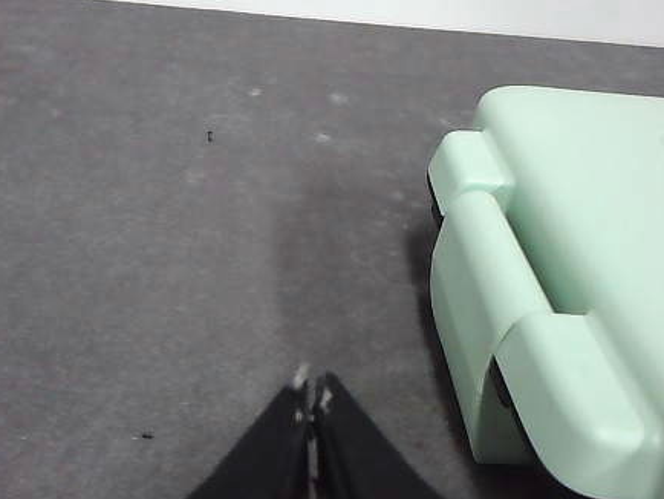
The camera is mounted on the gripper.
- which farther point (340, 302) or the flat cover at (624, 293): point (340, 302)
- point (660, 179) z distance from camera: 27 cm
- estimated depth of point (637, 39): 73 cm
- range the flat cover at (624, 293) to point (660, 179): 8 cm
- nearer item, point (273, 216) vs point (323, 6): point (273, 216)
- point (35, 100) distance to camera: 46 cm
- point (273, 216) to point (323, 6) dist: 37 cm
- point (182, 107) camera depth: 48 cm
